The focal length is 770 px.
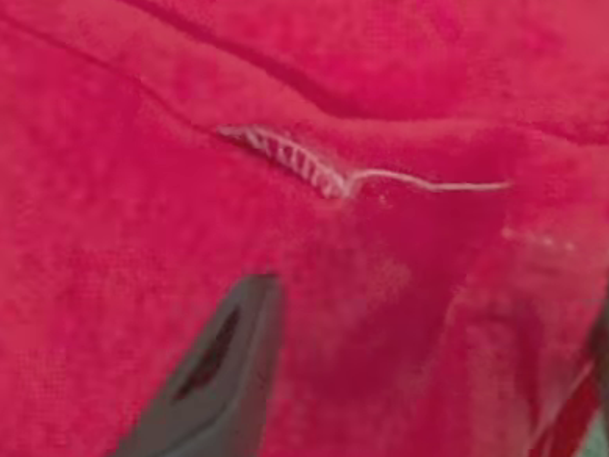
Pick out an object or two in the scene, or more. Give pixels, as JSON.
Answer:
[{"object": "loose white thread", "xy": [432, 185]}]

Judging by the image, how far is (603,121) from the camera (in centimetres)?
12.2

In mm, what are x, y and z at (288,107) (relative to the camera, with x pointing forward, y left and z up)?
(129, 2, 20)

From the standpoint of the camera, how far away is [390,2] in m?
0.132

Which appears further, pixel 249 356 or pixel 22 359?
pixel 22 359

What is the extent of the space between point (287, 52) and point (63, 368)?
6.4 centimetres

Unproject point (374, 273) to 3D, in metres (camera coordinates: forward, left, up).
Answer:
(0.124, -0.011, -0.007)

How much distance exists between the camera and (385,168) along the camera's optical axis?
125 mm

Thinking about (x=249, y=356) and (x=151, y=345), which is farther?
(x=151, y=345)

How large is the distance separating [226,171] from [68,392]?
0.144 ft

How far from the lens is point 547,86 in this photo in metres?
0.125

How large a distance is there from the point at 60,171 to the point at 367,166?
0.054 m

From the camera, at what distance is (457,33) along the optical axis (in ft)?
0.424

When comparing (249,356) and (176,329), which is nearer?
(249,356)

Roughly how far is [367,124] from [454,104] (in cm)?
1.5

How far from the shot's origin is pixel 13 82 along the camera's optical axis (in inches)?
5.65

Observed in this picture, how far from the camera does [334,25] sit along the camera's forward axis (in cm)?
13.3

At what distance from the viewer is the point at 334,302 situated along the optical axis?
0.125 meters
